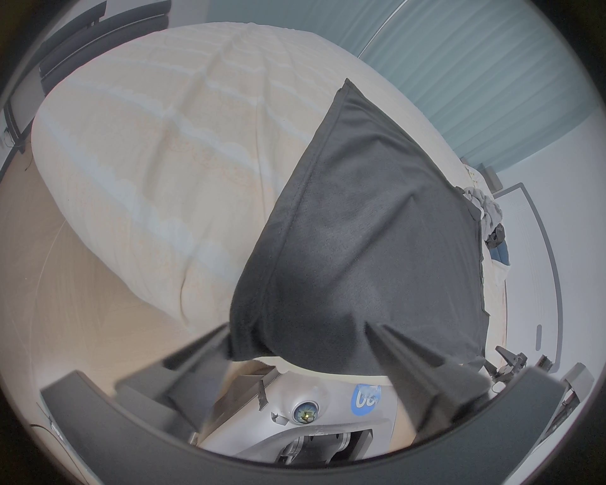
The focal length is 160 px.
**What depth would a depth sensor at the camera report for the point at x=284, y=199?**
0.114 m.

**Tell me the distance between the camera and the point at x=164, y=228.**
0.081 m.

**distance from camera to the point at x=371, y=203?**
0.152 m.

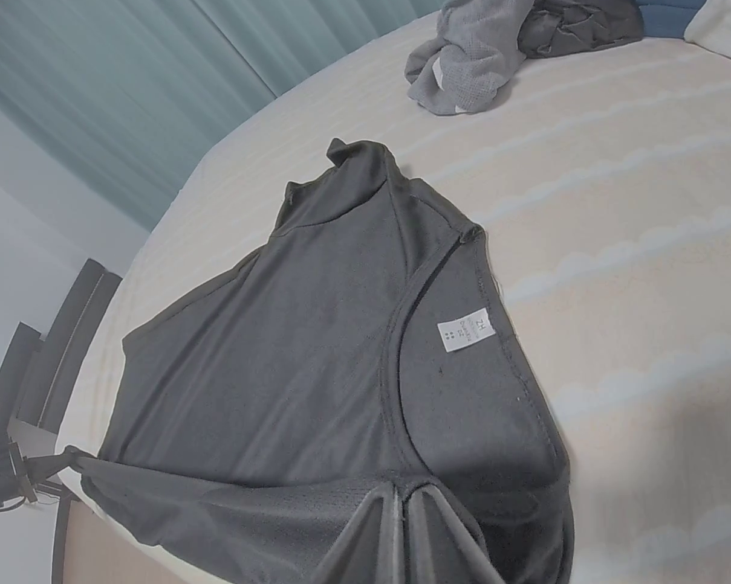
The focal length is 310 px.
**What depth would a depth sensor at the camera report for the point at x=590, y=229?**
0.174 m.

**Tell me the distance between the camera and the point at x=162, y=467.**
0.269 m.

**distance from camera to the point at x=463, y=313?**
0.192 m.

